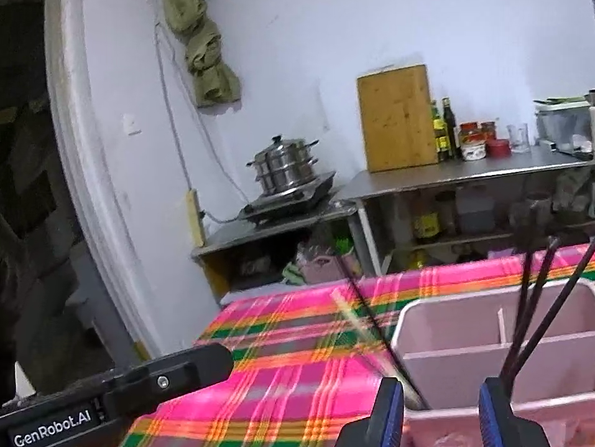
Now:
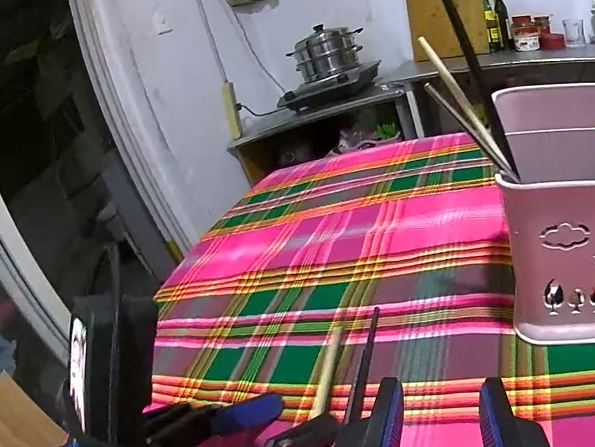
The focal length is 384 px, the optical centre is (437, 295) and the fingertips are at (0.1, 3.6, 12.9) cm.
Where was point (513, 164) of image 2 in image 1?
[413, 386]
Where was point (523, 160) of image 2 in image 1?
[424, 377]
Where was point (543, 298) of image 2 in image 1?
out of view
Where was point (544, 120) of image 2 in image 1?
[443, 337]
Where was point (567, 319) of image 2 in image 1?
out of view
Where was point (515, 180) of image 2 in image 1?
[414, 403]
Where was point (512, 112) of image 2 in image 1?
[421, 323]
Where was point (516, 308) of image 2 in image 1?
out of view
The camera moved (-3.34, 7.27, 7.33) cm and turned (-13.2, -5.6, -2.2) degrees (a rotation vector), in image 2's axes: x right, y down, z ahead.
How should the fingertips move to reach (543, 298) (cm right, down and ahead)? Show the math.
Match in image 1: out of view, so can't triangulate
Estimated depth ≈ 22.3 cm
Right of the camera = (x - centre x) · depth / focal length = (543 - 437) · 22.3 / 384 = 6.2 cm
Down from the camera = (y - centre y) · depth / focal length = (298 - 295) · 22.3 / 384 = 0.2 cm
Offset = (right, down, depth) - fingertips = (6.2, 0.2, 22.3) - (0.1, 3.6, 12.9) = (6.1, -3.4, 9.4) cm
Would closing now pinch that exact spot? no
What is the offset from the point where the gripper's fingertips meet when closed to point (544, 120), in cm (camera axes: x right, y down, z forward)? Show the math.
Match in image 1: (443, 337)
Lens distortion: too large to triangulate
Estimated depth ≈ 23.4 cm
Right of the camera ≈ 7.3 cm
Down from the camera ≈ -11.9 cm
Offset = (right, down, depth) - fingertips = (7.3, -11.9, 23.4) - (0.1, 3.6, 12.9) = (7.2, -15.5, 10.5) cm
Would closing now pinch that exact spot? no
